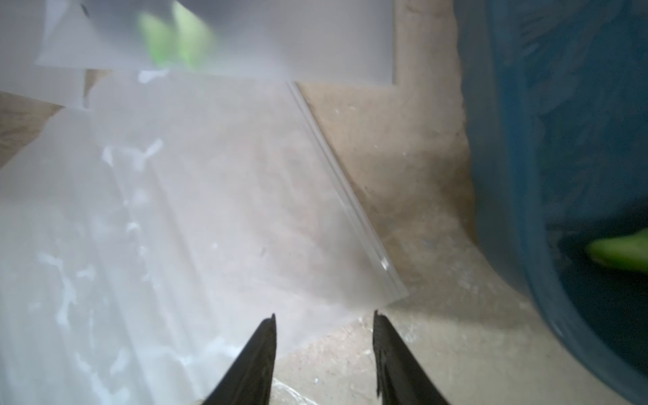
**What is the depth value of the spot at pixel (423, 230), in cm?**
Its depth is about 14.0 centimetres.

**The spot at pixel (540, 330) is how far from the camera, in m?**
0.126 metres or so.

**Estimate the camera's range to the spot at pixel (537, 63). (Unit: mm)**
131 millimetres.

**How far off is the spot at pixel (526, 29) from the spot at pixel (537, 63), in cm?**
roughly 2.0 centimetres

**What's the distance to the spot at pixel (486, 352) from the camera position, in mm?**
The camera is 131 millimetres from the spot at pixel (486, 352).

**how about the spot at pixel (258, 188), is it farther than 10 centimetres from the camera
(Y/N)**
Y

